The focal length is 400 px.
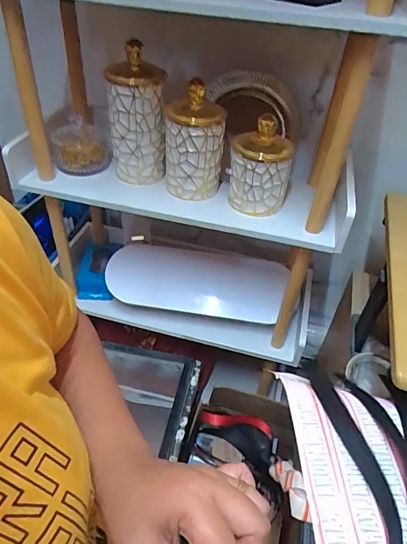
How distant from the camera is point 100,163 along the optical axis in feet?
2.385

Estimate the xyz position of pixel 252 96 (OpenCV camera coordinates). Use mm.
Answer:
(88, -317, 727)

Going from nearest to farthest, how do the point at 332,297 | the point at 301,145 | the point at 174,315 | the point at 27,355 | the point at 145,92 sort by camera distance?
the point at 27,355 < the point at 145,92 < the point at 301,145 < the point at 174,315 < the point at 332,297

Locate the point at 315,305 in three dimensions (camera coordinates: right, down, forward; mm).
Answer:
(305, 90, 1091)

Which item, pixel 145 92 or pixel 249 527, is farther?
pixel 145 92

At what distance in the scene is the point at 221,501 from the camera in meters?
0.253

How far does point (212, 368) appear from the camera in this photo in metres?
0.992

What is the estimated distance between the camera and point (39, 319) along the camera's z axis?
0.255 meters

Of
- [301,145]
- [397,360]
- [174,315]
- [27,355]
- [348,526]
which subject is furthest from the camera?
[174,315]

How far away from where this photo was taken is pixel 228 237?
3.055 ft

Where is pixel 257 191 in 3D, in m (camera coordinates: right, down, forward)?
(0.085, -0.125, 0.627)

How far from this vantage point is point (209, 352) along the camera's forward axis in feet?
3.233

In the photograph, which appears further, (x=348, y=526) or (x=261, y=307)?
(x=261, y=307)

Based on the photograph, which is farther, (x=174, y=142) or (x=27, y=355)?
(x=174, y=142)

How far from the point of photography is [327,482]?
397 millimetres

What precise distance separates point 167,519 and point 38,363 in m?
0.124

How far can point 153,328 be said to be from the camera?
0.877 m

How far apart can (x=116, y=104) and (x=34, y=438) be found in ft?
1.739

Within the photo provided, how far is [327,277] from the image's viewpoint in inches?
40.73

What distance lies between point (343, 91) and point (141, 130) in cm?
32.2

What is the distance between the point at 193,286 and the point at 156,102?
1.267 feet

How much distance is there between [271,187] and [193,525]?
49.1 centimetres

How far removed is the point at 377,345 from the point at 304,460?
0.353 meters
